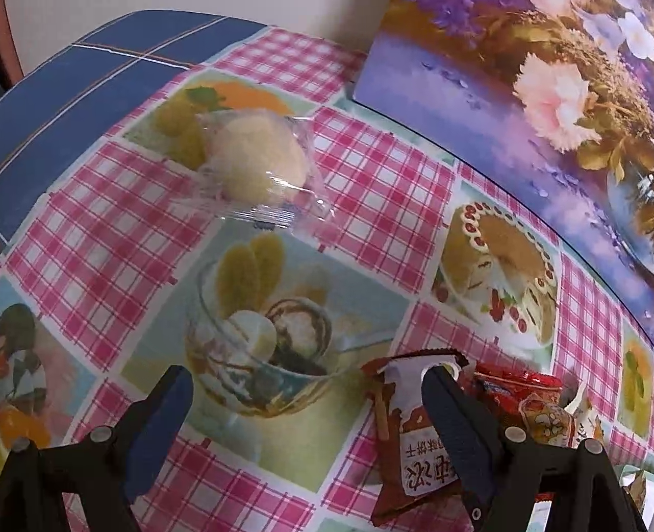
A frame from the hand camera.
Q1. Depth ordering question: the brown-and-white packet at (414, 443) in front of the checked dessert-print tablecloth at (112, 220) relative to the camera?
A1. yep

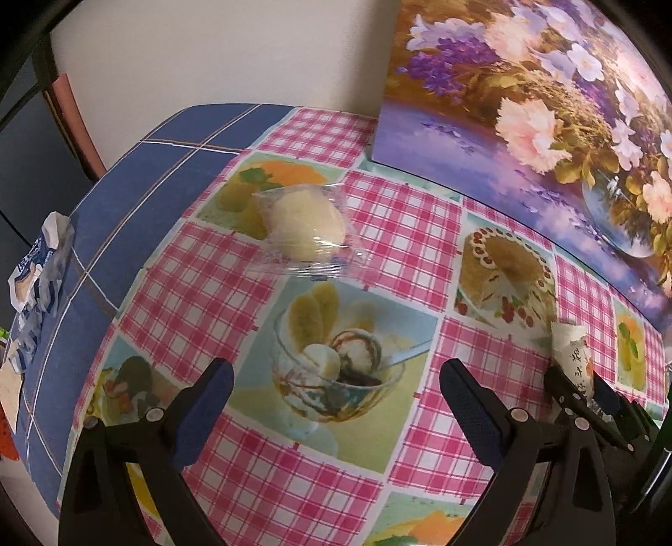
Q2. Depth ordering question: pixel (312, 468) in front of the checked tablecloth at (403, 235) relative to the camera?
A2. yep

